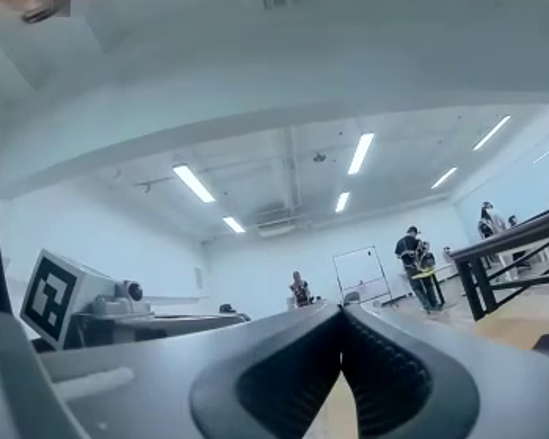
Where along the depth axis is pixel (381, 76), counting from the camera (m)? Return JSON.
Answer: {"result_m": 1.46}
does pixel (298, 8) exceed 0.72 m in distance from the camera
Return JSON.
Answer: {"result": true}
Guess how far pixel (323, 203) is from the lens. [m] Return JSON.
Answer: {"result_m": 6.10}
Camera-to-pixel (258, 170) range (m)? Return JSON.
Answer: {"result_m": 4.63}
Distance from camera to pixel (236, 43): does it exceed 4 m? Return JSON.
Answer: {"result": false}
